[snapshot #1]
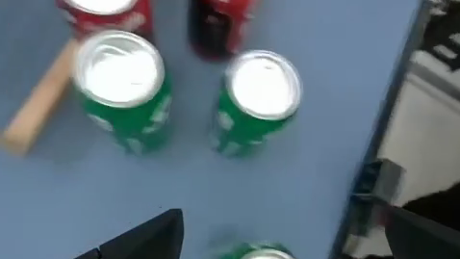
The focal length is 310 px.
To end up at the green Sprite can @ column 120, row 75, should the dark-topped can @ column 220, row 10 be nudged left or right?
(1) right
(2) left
2
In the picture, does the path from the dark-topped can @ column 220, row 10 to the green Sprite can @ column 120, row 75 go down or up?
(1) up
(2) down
2
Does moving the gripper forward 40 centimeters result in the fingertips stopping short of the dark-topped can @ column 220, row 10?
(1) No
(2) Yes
1
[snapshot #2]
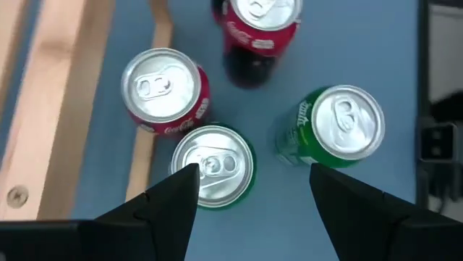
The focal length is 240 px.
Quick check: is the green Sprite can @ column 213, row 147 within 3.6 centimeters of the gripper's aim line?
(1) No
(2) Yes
2
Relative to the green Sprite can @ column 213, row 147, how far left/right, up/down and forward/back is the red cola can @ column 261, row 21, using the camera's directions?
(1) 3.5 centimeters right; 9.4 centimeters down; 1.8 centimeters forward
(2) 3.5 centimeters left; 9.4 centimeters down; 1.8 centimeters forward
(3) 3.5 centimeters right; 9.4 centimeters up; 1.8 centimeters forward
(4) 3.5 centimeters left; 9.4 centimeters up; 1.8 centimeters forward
3
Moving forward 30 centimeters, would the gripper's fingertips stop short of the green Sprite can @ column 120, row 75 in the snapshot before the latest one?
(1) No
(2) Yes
1
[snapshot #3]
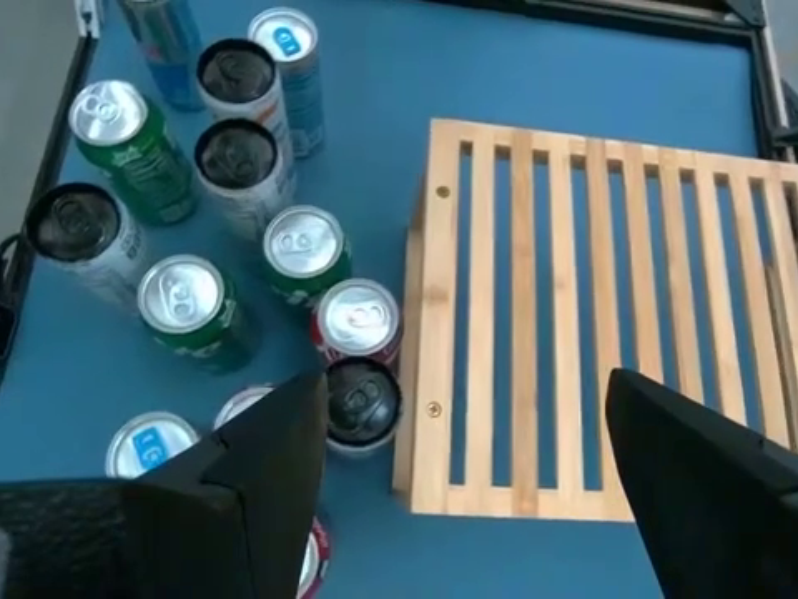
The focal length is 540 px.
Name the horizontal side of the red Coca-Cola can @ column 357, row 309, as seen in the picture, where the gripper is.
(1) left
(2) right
2
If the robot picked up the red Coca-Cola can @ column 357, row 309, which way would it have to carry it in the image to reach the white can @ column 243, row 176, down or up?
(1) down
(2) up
2
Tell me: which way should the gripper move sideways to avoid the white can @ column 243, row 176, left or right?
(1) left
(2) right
2
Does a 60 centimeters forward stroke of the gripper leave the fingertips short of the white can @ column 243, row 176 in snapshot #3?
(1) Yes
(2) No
2
